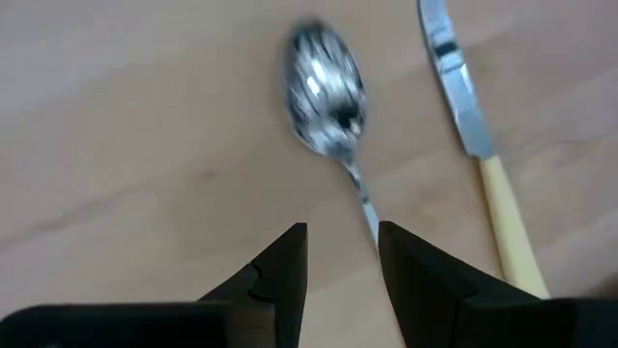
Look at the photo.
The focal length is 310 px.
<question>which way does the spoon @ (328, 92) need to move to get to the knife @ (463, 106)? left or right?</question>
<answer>Right.</answer>
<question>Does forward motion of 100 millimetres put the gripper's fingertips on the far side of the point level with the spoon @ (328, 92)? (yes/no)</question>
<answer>Yes.</answer>
